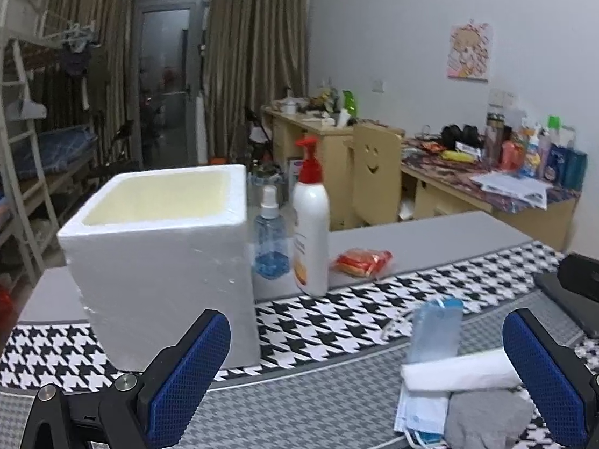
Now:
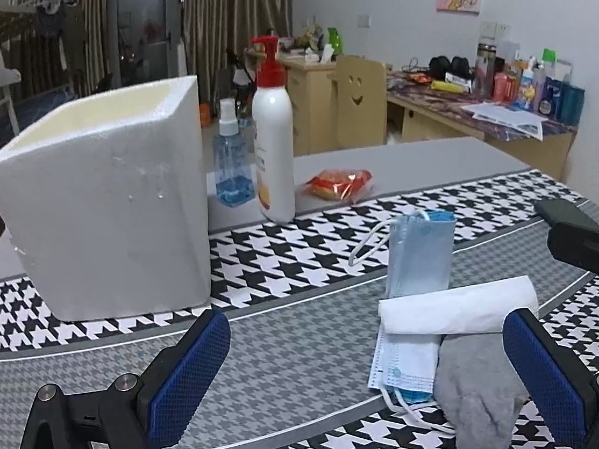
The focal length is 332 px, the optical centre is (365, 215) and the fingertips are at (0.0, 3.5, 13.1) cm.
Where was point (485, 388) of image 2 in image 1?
[484, 430]
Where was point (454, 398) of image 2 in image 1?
[459, 437]
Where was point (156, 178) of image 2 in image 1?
[229, 267]
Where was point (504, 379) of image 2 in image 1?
[498, 425]
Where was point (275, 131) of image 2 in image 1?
[315, 222]
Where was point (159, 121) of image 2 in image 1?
[235, 224]
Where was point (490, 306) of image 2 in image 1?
[490, 369]
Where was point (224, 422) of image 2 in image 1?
out of view
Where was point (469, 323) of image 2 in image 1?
[473, 382]
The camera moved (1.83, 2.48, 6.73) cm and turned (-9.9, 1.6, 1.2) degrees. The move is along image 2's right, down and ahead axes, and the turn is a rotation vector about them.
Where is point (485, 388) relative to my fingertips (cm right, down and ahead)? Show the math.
In image 1: (484, 430)
Lens distortion: too large to triangulate
Depth ≈ 16.7 cm
Right of the camera ≈ 7.1 cm
Down from the camera ≈ 10.2 cm
From the fingertips = (right, down, depth) − fingertips = (7.1, 10.2, 16.7) − (0.0, 3.5, 13.1) = (7.1, 6.7, 3.6) cm
Would closing now pinch that exact spot? no
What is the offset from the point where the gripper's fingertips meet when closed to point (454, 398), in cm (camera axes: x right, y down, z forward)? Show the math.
In image 1: (459, 437)
Lens distortion: too large to triangulate
Depth ≈ 17.3 cm
Right of the camera ≈ 5.3 cm
Down from the camera ≈ 11.1 cm
From the fingertips = (right, down, depth) − fingertips = (5.3, 11.1, 17.3) − (0.0, 3.5, 13.1) = (5.3, 7.6, 4.2) cm
Would closing now pinch that exact spot? no
